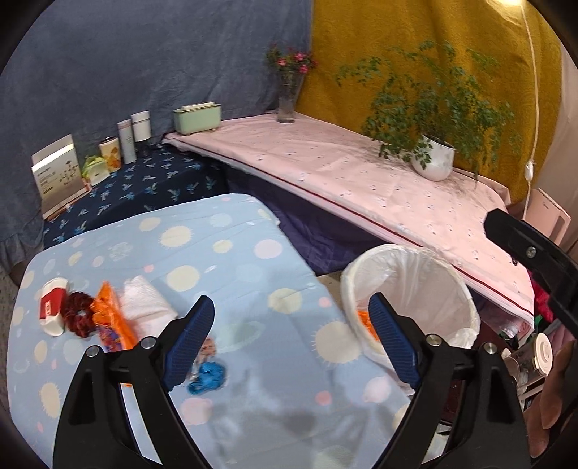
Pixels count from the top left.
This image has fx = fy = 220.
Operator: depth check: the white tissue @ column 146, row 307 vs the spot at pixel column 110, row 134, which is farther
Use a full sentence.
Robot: Ranking the white tissue @ column 146, row 307 and the spot at pixel column 110, row 134 by depth, the farther comes out as the spot at pixel column 110, row 134.
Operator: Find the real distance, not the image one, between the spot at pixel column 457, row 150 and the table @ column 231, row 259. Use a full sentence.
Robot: The real-world distance between the spot at pixel column 457, row 150 and the table @ column 231, row 259 is approximately 76.4 centimeters.
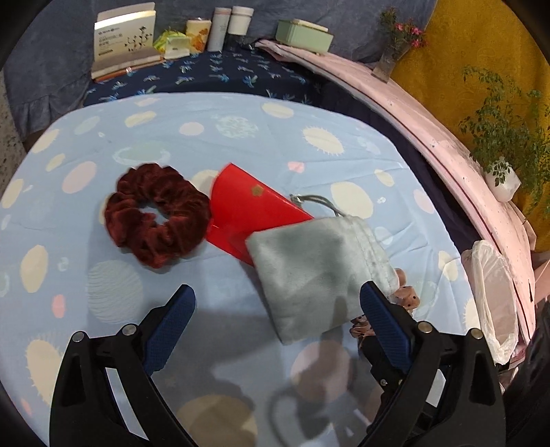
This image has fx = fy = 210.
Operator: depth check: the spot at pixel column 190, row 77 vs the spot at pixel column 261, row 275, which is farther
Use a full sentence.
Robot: Ranking the spot at pixel column 190, row 77 and the spot at pixel column 261, row 275 by depth, the farther comes out as the spot at pixel column 190, row 77.
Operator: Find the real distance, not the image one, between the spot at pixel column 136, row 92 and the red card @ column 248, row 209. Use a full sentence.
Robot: The real-world distance between the spot at pixel column 136, row 92 and the red card @ column 248, row 209 is approximately 40.5 centimeters.
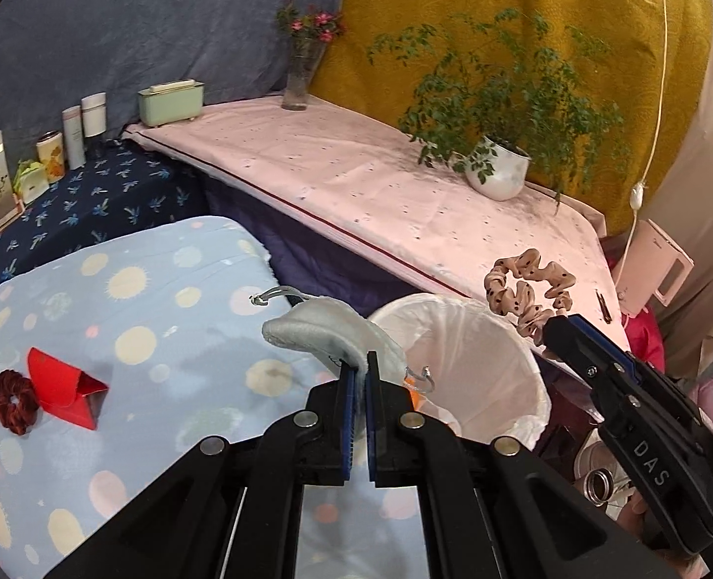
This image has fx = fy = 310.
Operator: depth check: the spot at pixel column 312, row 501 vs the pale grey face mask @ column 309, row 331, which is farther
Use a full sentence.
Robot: Ranking the spot at pixel column 312, row 501 and the pale grey face mask @ column 309, row 331 by depth, the farther comes out as the spot at pixel column 312, row 501.
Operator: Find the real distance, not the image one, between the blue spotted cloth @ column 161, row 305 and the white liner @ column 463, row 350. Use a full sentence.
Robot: The real-world distance between the blue spotted cloth @ column 161, row 305 and the white liner @ column 463, row 350 is approximately 42.9 centimeters.
